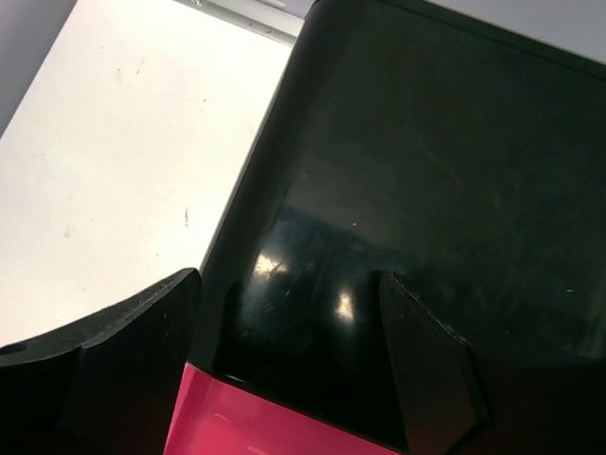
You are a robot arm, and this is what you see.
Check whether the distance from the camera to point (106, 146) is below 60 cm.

Yes

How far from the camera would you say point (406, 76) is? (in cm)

17.3

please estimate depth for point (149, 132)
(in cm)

36.7

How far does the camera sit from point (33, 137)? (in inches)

14.4

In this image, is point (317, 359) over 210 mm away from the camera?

No

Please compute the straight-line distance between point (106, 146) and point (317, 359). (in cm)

30.9

